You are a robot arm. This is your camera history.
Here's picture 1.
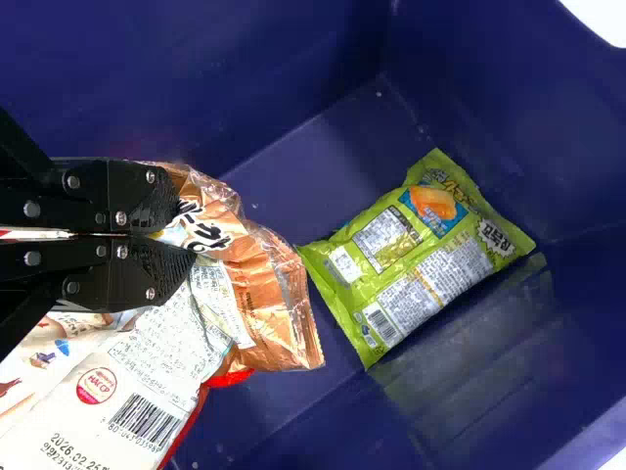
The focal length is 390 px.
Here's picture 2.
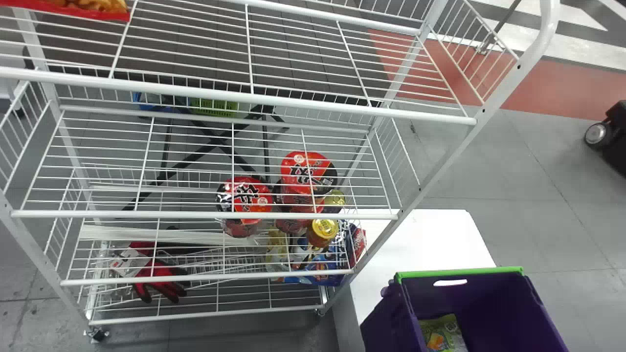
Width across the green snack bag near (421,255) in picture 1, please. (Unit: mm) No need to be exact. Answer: around 84 millimeters
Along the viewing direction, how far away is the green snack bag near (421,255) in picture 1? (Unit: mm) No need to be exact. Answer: around 259 millimeters
